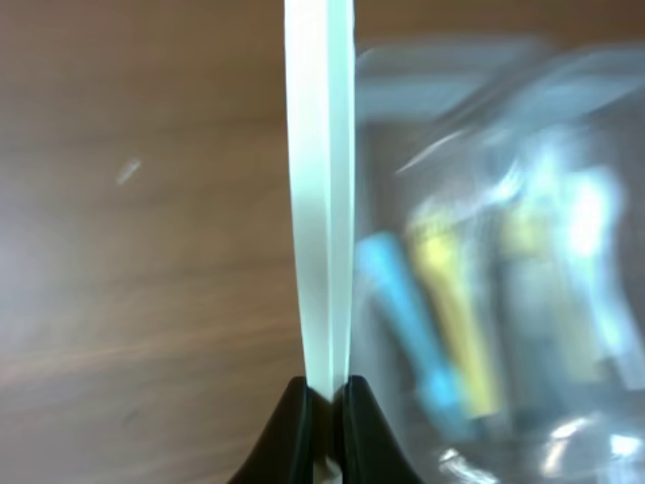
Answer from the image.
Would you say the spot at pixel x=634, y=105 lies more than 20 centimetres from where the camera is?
yes
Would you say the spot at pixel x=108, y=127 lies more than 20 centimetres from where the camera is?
yes
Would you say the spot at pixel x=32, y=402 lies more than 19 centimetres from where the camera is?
yes
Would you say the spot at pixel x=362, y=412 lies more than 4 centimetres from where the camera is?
yes
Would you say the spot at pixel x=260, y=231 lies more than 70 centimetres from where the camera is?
no
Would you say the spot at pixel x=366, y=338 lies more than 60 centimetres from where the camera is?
no
